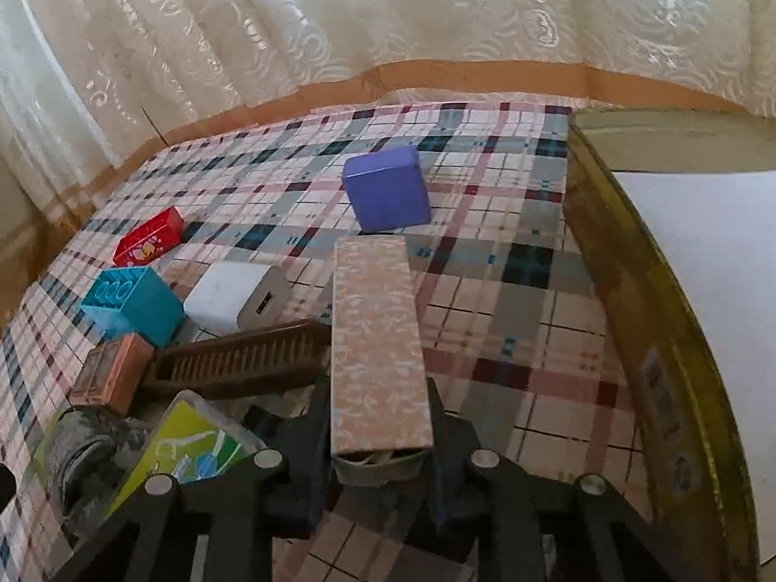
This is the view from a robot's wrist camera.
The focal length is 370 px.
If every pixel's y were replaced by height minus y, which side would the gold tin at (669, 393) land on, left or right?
right
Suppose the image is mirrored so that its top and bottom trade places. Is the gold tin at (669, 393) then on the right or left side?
right
